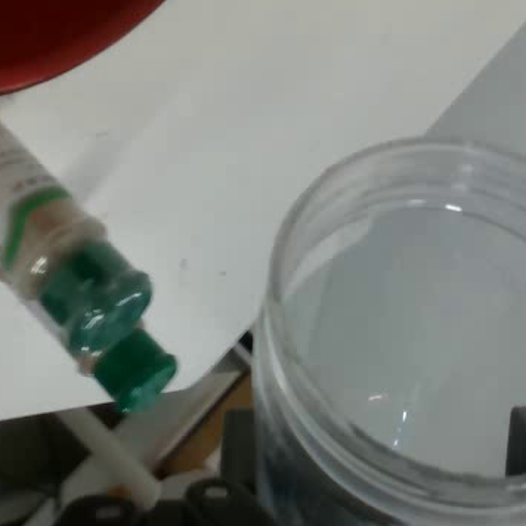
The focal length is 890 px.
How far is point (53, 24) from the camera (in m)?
0.25
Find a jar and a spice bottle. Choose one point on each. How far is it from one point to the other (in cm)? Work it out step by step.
Jar: at (454, 296), depth: about 19.1 cm
Spice bottle: at (40, 244), depth: about 30.1 cm
Offset across the image: about 11.6 cm
Depth offset = 30.1 - 19.1 = 11.0 cm
Distance = sqrt(offset across the image^2 + depth offset^2) = sqrt(11.6^2 + 11.0^2) = 16.0 cm
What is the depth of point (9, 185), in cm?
30.6
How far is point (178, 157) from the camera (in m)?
0.49
